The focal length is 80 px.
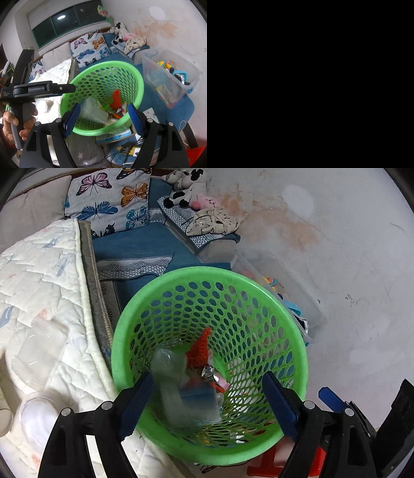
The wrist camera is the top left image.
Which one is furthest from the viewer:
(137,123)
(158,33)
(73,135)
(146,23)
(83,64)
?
(83,64)

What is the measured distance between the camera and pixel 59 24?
4.619 feet

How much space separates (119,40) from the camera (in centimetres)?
105.0

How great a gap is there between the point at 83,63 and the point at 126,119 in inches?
45.71

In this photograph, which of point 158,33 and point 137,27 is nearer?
point 158,33

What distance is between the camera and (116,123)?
137 mm

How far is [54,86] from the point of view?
0.368ft

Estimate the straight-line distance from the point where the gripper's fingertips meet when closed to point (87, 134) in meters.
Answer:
0.078

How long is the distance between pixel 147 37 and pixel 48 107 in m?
1.056

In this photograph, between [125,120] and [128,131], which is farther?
[128,131]

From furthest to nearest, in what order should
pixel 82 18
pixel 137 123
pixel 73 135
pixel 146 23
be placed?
1. pixel 82 18
2. pixel 146 23
3. pixel 73 135
4. pixel 137 123

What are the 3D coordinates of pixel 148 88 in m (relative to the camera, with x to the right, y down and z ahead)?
(0.349, 0.039, 0.561)

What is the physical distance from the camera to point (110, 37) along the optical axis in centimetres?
120.5

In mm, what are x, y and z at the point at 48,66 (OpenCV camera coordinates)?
(-973, -289, 1119)

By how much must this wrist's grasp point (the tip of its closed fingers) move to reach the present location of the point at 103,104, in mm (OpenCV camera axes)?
(-3, 81, 309)

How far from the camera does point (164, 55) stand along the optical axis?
21.41 inches

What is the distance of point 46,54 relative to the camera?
42.41 inches

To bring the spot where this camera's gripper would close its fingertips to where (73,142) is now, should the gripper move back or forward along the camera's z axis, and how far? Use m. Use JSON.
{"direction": "forward", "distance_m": 0.042}

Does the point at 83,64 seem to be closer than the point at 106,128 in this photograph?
No

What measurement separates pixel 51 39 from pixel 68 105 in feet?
7.438

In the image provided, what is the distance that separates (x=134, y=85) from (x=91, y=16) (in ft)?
7.127

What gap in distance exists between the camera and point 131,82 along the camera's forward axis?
0.263 meters

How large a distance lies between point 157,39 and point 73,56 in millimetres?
1156

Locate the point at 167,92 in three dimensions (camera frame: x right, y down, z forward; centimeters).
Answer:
(38.6, 5.4, 36.9)

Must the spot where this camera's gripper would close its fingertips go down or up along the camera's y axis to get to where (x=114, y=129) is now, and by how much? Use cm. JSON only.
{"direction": "down", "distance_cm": 5.1}

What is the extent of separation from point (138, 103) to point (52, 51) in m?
1.453

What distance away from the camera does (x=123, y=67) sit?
264 mm
